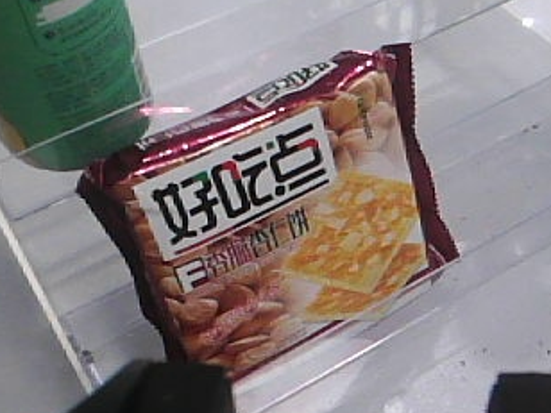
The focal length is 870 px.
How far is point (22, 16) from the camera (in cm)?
30.9
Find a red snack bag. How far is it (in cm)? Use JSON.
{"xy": [269, 220], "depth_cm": 35.8}
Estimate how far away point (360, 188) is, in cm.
37.7
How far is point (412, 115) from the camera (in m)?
0.38
